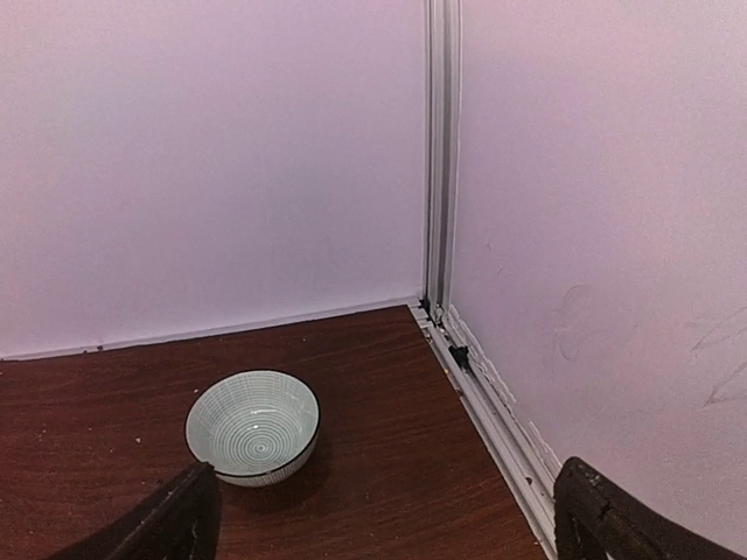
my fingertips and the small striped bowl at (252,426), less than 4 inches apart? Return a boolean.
False

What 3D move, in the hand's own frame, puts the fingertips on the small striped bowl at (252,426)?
4.4 inches to the left, 6.2 inches down, 6.9 inches forward

